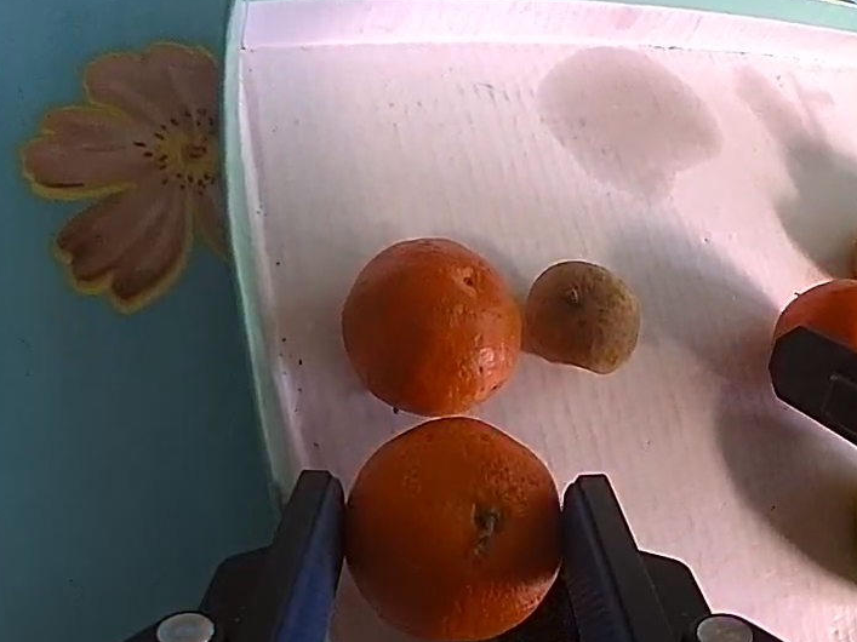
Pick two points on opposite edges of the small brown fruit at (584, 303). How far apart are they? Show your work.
Physical size: about 2.3 cm
Opposite edges: (569, 364), (595, 263)
Size in pixels = sqrt((595 - 569)^2 + (364 - 263)^2) = 104 px
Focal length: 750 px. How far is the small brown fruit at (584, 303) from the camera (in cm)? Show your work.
Depth = focal length * physical size / size in pixels = 750 * 2.3 / 104 = 16.6 cm
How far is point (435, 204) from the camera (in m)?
0.177
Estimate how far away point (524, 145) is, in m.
0.191
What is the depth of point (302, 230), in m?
0.165
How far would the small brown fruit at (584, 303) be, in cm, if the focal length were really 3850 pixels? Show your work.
Depth = focal length * physical size / size in pixels = 3850 * 2.3 / 104 = 85.1 cm
